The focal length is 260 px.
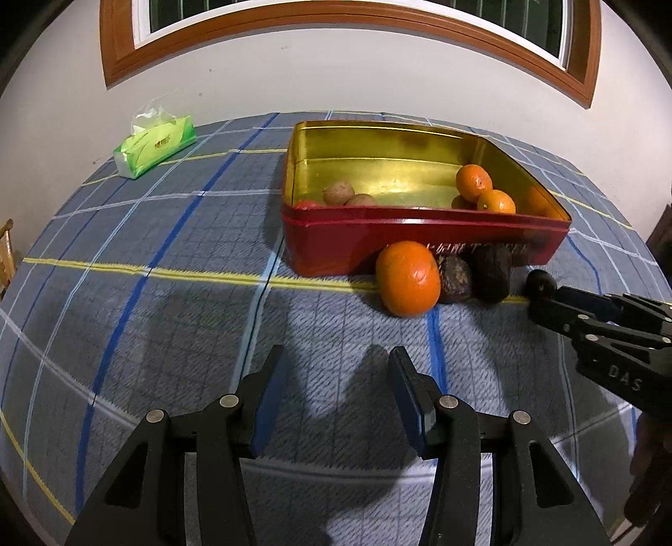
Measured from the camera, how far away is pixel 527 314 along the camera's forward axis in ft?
0.48

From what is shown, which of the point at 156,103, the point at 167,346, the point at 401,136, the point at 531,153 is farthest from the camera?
the point at 156,103

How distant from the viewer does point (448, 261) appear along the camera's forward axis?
0.14m

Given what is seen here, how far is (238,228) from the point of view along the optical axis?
197 millimetres

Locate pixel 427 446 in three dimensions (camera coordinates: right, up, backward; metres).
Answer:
(0.027, -0.048, -0.063)

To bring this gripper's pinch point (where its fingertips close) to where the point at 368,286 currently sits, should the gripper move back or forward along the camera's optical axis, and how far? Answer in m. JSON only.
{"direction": "forward", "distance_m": 0.031}

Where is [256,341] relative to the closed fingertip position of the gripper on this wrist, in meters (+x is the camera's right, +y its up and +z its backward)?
(-0.045, 0.003, -0.006)

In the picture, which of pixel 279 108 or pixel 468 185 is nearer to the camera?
pixel 468 185

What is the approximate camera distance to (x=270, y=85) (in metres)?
0.48

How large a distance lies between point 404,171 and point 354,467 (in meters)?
0.28

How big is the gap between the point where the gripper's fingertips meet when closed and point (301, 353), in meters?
0.02

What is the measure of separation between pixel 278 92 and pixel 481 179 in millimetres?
556

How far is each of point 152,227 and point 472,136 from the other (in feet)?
1.23

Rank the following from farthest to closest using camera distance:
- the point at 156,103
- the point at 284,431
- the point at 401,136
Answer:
the point at 156,103 > the point at 401,136 > the point at 284,431

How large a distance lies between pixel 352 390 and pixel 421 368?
0.04 m

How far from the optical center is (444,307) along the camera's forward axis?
0.493 feet

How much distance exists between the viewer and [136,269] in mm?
168

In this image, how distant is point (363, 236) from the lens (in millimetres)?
142

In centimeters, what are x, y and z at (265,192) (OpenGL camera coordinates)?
(-7.0, 8.8, -23.1)

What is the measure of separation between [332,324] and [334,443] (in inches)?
2.55

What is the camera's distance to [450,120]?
0.55 metres

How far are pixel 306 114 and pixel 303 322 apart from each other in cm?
45.6

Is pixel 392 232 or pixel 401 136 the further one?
pixel 401 136

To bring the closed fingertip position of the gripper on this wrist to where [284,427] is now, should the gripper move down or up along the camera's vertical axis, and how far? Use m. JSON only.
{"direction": "down", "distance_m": 0.033}

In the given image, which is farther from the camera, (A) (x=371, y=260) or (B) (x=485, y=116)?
(B) (x=485, y=116)

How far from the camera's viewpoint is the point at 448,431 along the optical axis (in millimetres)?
64

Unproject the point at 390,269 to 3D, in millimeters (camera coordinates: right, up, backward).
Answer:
(26, 7, -126)
